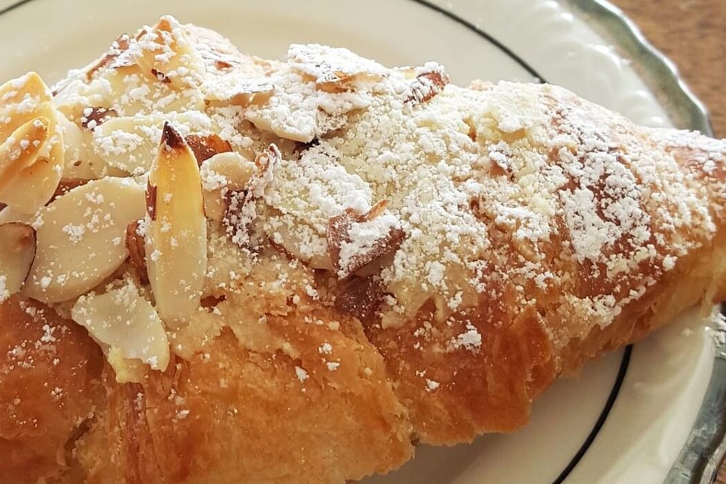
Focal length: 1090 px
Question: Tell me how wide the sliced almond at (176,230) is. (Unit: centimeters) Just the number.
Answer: 0.7

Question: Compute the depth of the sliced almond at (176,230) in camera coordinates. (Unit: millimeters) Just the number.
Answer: 137

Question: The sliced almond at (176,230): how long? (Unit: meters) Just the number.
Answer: 0.025

